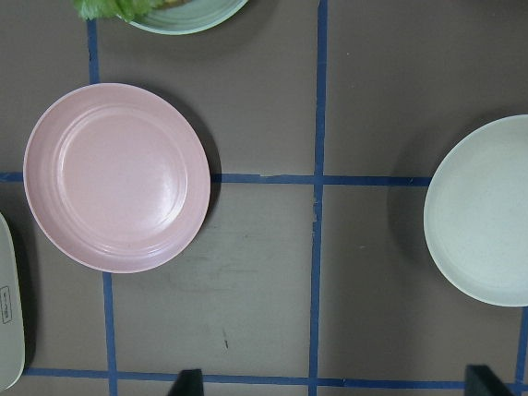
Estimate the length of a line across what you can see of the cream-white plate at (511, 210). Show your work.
Actual size ~ 20.6 cm
Endpoints: (507, 117), (507, 306)
Apparent size = 306 - 117 = 189 px
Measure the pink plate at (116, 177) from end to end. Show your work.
Actual size ~ 20.6 cm
Endpoints: (73, 91), (160, 265)
Apparent size = sqrt((160 - 73)**2 + (265 - 91)**2) = 195 px
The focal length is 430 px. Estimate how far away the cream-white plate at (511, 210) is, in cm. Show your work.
Depth = focal length * actual size / apparent size = 430 * 20.6 / 189 = 46.9 cm
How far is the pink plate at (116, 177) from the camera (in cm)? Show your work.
Depth = focal length * actual size / apparent size = 430 * 20.6 / 195 = 45.4 cm
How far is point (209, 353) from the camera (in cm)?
52.8
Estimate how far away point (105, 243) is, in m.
0.496
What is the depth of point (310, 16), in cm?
44.1
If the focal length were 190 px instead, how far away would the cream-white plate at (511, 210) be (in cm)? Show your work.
Depth = focal length * actual size / apparent size = 190 * 20.6 / 189 = 20.7 cm
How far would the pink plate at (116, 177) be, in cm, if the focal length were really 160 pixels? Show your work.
Depth = focal length * actual size / apparent size = 160 * 20.6 / 195 = 16.9 cm
